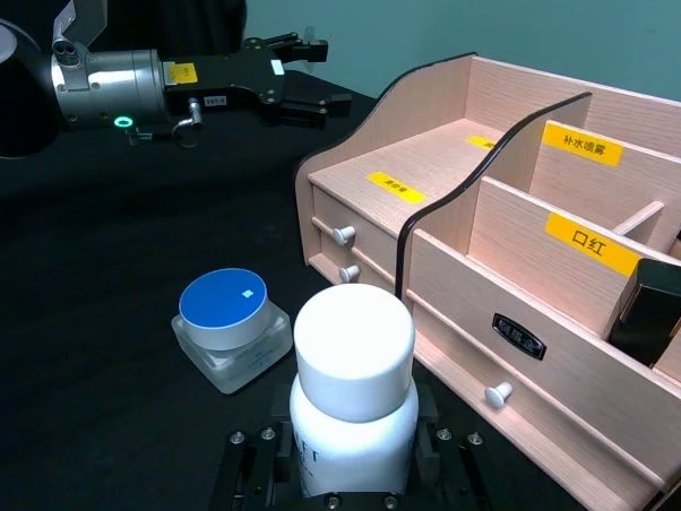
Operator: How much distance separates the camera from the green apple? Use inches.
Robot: I can't find the green apple in this picture.
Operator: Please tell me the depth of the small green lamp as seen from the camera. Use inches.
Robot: Depth: 13.5 inches.
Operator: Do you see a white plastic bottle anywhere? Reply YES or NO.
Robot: YES.
